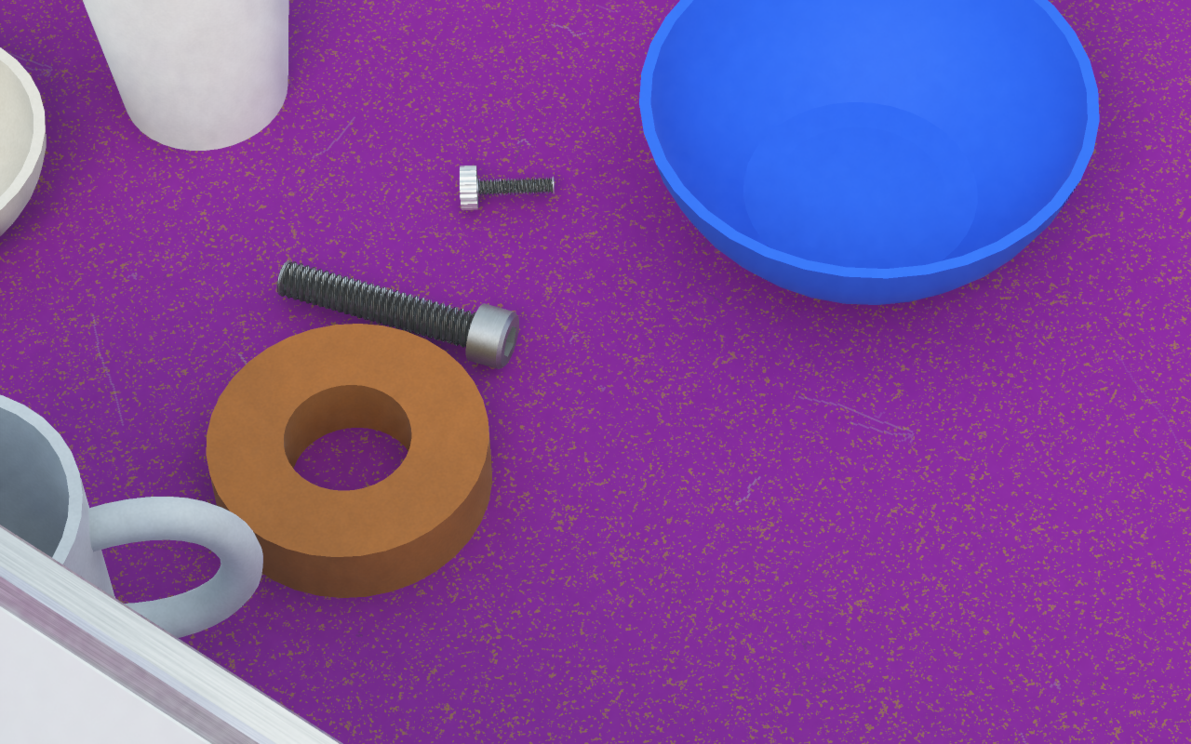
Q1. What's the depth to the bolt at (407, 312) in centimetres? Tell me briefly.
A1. The camera is 76.8 centimeters from the bolt at (407, 312).

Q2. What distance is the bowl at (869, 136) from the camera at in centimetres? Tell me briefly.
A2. It's roughly 81.0 centimeters from the lens.

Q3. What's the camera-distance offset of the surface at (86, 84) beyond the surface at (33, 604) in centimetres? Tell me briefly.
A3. It's 36.0 centimeters farther away.

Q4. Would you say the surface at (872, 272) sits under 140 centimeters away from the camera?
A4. yep

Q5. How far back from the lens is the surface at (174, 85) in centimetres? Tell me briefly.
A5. Somewhere near 78.9 centimeters.

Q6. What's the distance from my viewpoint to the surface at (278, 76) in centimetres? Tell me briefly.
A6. It's roughly 81.1 centimeters from the lens.

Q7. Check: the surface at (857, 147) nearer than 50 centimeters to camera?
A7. nope

